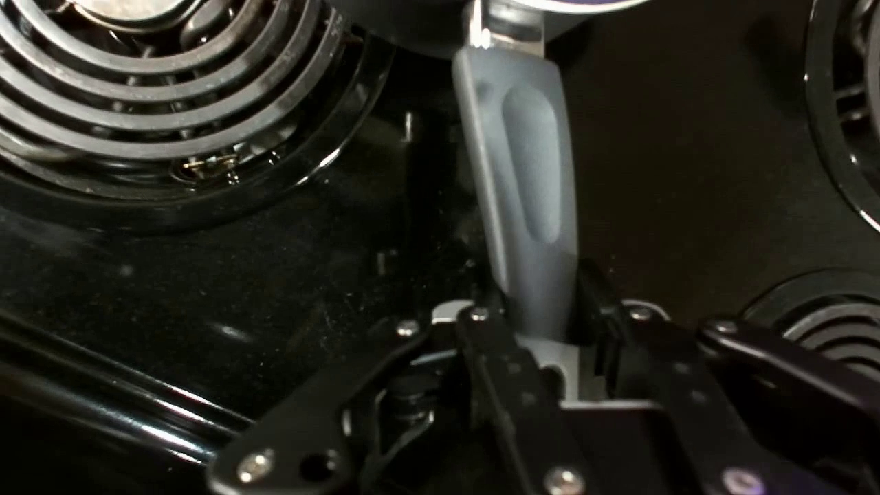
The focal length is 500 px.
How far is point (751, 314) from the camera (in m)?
0.295
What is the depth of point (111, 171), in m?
0.223
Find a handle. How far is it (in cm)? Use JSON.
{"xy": [509, 81], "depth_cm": 15.9}
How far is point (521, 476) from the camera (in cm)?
6.9
